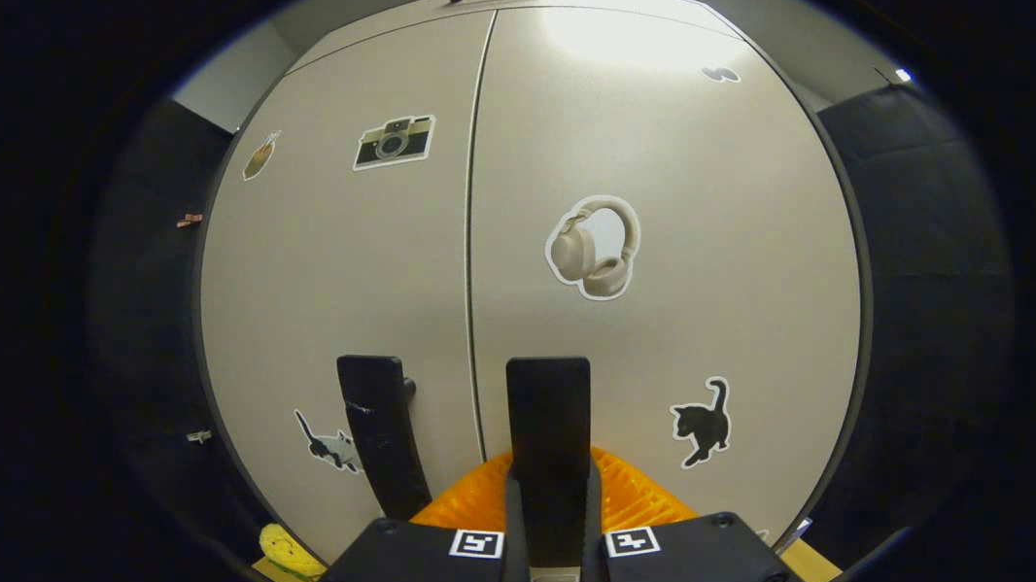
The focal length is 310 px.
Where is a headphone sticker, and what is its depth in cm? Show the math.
Position in the image: (602, 275)
Endpoints: (548, 236), (635, 255)
Size in the image = √((635 - 548)² + (255 - 236)²) = 89 px
Actual size ≈ 4.2 cm
Distance from the camera = focal length × actual size / size in the image = 310 × 4.2 / 89 = 14.6 cm
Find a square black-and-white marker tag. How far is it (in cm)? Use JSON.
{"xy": [490, 540], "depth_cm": 6.0}
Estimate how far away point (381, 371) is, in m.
0.100
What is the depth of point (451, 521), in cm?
7.6
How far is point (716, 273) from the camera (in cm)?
14.0
